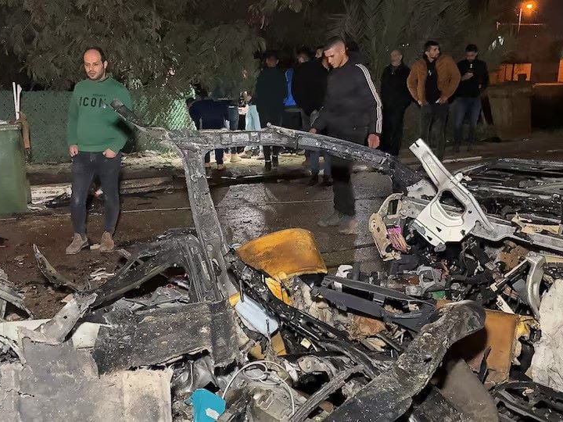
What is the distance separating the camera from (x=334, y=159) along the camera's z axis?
26.2 feet

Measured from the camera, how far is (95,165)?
5394 millimetres

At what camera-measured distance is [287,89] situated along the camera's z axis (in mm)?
10474

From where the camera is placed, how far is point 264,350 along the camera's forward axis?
8.88ft

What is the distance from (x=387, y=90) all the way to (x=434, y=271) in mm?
6559

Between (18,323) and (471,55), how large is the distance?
34.5 ft

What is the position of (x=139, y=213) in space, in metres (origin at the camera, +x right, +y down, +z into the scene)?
(-1.87, 0.04, 7.24)

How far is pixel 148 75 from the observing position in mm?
10867

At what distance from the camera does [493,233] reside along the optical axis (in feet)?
10.0

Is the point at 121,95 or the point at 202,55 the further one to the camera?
the point at 202,55

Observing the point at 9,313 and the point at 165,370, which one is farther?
the point at 9,313

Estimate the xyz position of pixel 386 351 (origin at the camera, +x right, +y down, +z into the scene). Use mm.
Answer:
(476, 638, 2561)

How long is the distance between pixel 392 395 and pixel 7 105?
10.3 metres

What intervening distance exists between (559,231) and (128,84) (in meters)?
9.36

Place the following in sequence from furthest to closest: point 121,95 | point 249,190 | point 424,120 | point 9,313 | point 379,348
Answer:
1. point 424,120
2. point 249,190
3. point 121,95
4. point 9,313
5. point 379,348

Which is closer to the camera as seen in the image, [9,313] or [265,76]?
[9,313]

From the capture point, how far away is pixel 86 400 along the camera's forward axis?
2.13 m

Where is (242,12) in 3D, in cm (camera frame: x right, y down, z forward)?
(-84, -429, 1203)

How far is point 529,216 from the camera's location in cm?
325

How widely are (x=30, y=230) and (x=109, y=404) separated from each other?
4867mm

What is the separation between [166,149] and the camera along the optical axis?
11583 mm

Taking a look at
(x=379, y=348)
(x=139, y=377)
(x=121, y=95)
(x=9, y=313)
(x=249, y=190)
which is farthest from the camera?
(x=249, y=190)

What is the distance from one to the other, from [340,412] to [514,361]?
1.27 m
